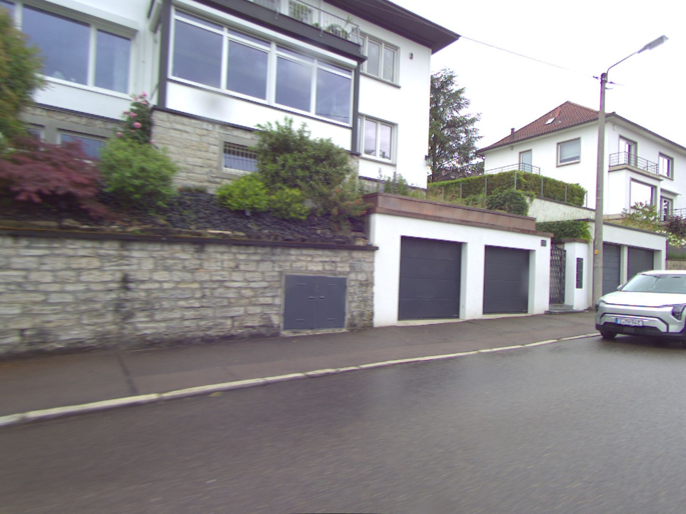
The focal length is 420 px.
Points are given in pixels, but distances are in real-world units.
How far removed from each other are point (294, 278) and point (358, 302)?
1.73m

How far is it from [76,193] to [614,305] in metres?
10.9

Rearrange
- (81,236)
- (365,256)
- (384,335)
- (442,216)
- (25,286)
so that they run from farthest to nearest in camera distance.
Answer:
(442,216), (365,256), (384,335), (81,236), (25,286)

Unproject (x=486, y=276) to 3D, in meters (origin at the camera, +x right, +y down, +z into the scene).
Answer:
(4.27, 0.56, 12.61)

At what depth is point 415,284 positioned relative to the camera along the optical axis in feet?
36.4

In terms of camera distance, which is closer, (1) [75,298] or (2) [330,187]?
(1) [75,298]

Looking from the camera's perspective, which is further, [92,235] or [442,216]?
[442,216]

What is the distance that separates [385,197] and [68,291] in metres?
6.98

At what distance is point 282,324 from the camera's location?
863 centimetres

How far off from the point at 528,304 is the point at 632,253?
7850 mm

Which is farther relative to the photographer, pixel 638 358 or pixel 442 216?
pixel 442 216

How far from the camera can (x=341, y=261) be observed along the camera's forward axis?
9.47 m

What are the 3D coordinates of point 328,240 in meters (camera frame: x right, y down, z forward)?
(-0.32, -0.35, 9.21)

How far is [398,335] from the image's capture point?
28.8 ft

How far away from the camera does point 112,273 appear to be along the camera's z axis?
702 cm

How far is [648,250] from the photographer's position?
61.7 ft

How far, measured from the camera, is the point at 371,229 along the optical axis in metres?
10.1

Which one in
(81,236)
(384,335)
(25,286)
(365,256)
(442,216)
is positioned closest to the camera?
(25,286)

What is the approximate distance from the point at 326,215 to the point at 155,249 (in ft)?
13.2

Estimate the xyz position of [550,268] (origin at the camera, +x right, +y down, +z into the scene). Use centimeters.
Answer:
(766, 40, 1564)

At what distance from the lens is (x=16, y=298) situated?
20.6 feet

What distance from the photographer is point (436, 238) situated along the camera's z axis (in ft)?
37.5

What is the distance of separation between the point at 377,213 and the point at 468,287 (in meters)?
3.74
